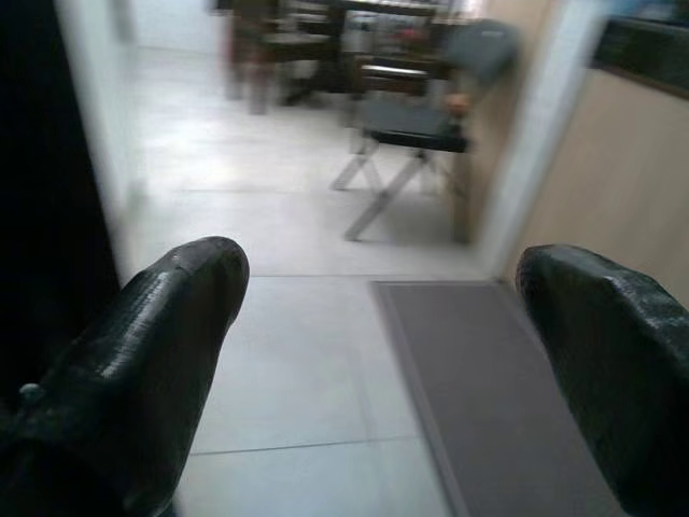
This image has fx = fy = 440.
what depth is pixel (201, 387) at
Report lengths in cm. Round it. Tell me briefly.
From the viewpoint of this photo, pixel (201, 387) is 8 cm away.
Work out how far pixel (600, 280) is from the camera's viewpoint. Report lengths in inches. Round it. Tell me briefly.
From the viewpoint of this photo, pixel (600, 280) is 3 in away.
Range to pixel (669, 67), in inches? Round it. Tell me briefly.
From the lens, pixel (669, 67) is about 34 in away.
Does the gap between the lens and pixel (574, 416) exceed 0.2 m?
No
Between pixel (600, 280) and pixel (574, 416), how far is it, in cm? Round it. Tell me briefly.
Pixel (600, 280) lies at a distance from pixel (574, 416) of about 3 cm.
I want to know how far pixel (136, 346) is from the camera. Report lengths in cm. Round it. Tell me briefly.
The distance from the camera to pixel (136, 346) is 6 cm.
